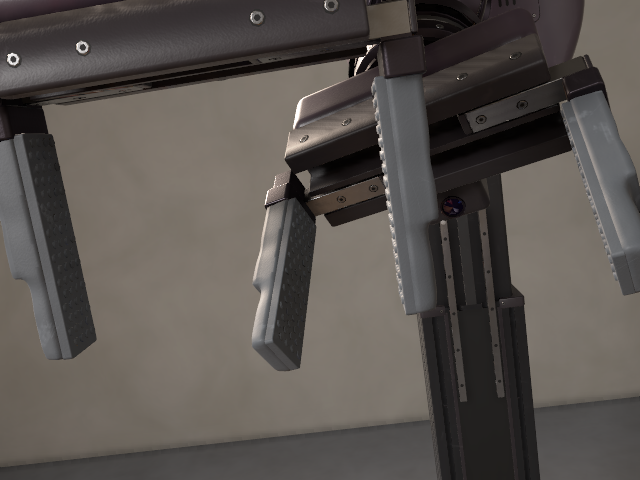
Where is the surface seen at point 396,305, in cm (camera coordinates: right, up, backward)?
(30.6, -26.2, -245.2)

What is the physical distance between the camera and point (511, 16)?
0.817ft

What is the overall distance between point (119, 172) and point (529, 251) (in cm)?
163.7

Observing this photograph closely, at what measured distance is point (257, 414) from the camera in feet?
8.42

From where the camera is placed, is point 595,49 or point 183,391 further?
point 183,391

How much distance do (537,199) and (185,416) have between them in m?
1.68

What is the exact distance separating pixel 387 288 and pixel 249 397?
29.04 inches

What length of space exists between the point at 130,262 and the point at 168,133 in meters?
0.54

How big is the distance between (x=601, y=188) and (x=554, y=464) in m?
2.18

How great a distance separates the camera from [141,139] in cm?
239.0

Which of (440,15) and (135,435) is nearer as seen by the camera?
(440,15)

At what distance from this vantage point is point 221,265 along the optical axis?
8.075 ft

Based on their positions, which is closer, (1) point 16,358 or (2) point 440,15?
(2) point 440,15

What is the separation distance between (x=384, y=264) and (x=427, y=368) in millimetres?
1445

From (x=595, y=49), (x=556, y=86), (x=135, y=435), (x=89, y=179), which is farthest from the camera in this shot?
(x=135, y=435)

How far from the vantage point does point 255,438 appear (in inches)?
101.78

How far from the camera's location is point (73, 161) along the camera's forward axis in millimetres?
2419

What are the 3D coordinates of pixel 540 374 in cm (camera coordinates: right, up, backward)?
(88.9, -54.2, -247.1)

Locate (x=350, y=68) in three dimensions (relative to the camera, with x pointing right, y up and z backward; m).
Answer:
(0.016, 0.089, -0.316)

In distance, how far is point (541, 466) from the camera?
208.8 centimetres

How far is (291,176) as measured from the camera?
0.28 m

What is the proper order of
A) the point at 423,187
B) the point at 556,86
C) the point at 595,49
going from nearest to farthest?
the point at 423,187 < the point at 556,86 < the point at 595,49

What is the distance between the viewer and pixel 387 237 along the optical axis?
2406 mm
